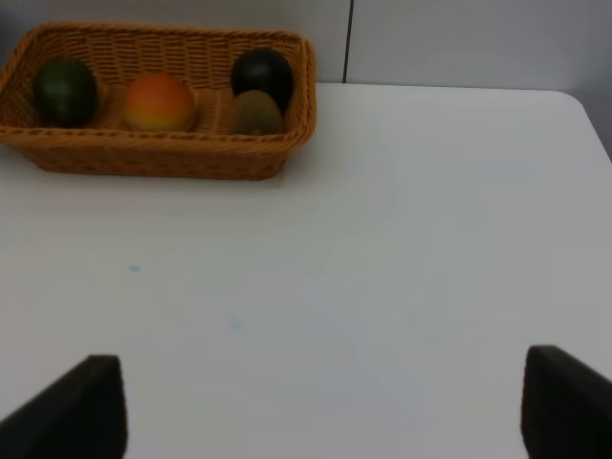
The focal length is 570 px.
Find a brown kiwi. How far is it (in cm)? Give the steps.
Location: (255, 115)
Edge pixels: (230, 112), (280, 112)
Span in the image = 280 − 230 = 50 px
Real span ≈ 4.2 cm
Depth = focal length × real span ÷ span in the image = 570 × 4.2 ÷ 50 = 47.9 cm
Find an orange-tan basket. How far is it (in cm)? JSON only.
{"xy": [120, 52], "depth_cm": 56.1}
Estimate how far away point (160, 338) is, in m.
0.399
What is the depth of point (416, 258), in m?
0.454
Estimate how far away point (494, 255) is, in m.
0.458
